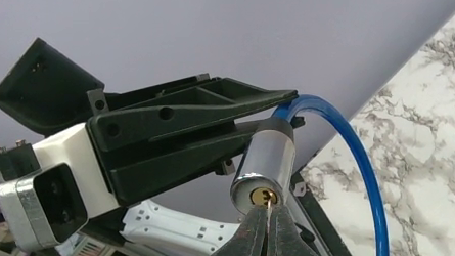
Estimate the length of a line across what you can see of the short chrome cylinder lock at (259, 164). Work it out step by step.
Physical size ≈ 2.3 cm
Edge pixels: (242, 157), (290, 177)
Size in the image = √((290 - 242)² + (177 - 157)²) = 52 px
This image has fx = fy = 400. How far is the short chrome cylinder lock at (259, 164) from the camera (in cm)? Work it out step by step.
Depth = focal length × physical size / size in the image = 400 × 2.3 / 52 = 17.7 cm
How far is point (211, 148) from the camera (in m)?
0.253
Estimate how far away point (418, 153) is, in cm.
62.8
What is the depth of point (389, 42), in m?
0.791
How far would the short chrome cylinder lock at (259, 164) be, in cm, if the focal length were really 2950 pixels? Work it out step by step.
Depth = focal length × physical size / size in the image = 2950 × 2.3 / 52 = 130.5 cm
